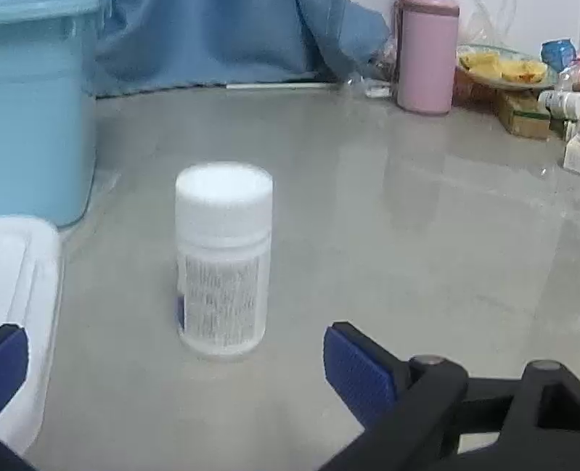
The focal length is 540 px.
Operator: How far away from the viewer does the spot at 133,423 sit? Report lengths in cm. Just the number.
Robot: 23.8
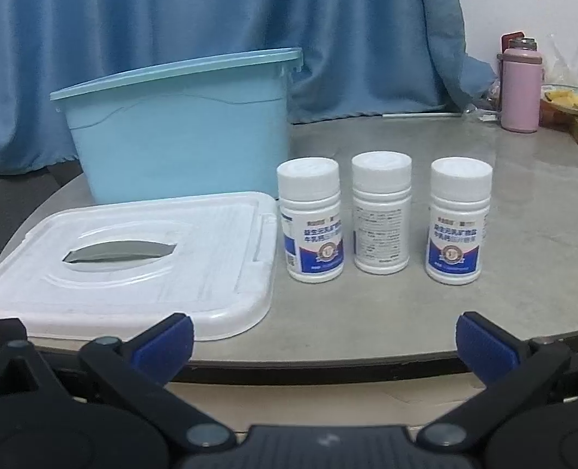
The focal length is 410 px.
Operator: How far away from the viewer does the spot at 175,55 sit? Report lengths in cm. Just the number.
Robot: 86.7
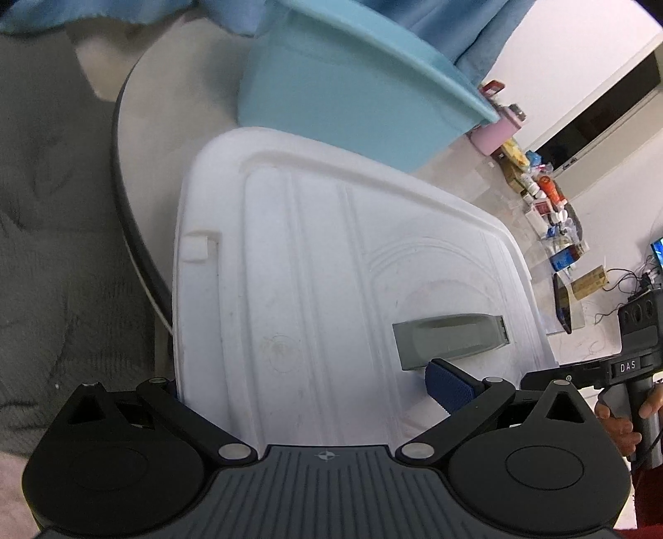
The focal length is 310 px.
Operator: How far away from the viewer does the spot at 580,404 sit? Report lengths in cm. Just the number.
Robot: 6.7
